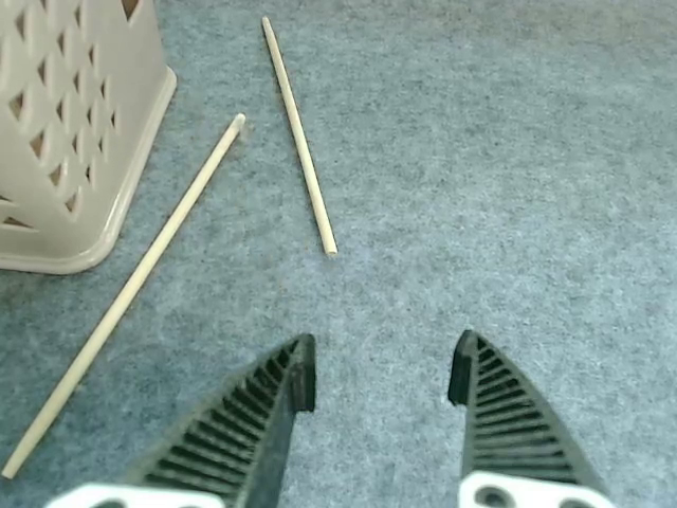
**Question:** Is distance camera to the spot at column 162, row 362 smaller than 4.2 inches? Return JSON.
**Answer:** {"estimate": false}

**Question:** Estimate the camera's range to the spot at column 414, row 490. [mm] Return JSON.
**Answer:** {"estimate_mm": 171}

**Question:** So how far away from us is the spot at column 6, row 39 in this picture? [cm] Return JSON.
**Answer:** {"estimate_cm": 13.3}

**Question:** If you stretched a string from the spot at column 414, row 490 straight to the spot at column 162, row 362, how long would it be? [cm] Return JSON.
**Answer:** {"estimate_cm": 10.6}

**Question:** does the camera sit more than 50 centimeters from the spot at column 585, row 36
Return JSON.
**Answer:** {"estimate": false}

